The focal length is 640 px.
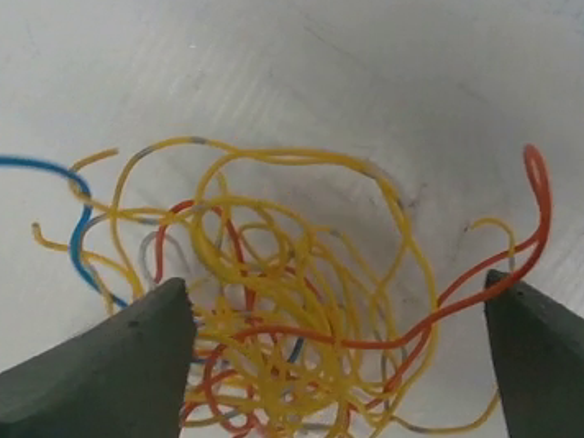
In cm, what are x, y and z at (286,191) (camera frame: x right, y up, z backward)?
(-0.1, 0.9, -19.9)

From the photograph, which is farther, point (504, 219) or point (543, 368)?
point (504, 219)

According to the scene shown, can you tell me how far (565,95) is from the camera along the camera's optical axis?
7.03 inches

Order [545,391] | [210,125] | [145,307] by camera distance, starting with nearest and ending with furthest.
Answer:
[545,391], [145,307], [210,125]

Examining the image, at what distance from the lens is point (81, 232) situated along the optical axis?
21.6 centimetres

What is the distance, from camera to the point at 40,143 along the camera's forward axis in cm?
21.8

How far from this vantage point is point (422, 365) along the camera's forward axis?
193 mm

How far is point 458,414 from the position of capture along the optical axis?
7.53 inches

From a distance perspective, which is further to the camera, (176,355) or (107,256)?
(107,256)

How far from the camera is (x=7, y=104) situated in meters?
0.220

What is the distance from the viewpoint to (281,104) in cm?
19.8

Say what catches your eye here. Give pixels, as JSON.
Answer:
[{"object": "cables", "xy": [294, 337]}]

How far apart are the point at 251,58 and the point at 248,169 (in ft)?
0.113

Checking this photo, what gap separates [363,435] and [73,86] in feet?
0.478

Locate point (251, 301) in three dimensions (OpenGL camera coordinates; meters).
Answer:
(-0.012, -0.025, -0.200)

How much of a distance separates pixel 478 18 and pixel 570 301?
8.7cm

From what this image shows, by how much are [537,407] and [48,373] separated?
0.264 feet

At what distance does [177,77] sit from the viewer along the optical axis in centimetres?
20.5
